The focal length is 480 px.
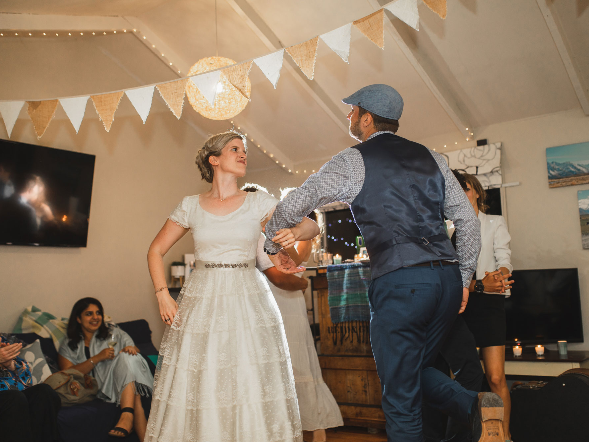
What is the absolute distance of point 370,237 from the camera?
1.82 m

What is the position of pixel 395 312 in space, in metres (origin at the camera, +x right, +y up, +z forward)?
(0.37, -0.33, 1.75)

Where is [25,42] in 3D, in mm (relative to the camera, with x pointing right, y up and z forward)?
(-2552, 1693, 4597)

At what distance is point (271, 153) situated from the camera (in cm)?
633

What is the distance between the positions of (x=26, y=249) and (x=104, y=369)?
4.90 ft

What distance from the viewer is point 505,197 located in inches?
192

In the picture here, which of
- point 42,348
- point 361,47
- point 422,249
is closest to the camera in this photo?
point 422,249

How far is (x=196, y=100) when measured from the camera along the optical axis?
431cm

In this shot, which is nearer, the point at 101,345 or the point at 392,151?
the point at 392,151

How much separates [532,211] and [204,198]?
372 centimetres

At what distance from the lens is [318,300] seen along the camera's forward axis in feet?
13.8

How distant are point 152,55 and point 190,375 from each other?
4490mm

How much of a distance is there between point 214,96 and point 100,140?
2406 mm

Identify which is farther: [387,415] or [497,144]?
[497,144]

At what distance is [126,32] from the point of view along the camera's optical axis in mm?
5121

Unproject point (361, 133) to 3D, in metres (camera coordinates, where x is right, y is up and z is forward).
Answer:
(0.28, 0.37, 2.04)

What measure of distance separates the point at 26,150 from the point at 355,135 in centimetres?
355

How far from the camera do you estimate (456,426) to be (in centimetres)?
246

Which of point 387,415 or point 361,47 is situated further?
point 361,47

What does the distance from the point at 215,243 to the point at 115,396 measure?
7.01 ft

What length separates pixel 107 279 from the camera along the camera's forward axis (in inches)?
200

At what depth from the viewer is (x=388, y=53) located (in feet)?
14.5

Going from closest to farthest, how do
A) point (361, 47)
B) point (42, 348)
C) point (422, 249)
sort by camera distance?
1. point (422, 249)
2. point (42, 348)
3. point (361, 47)
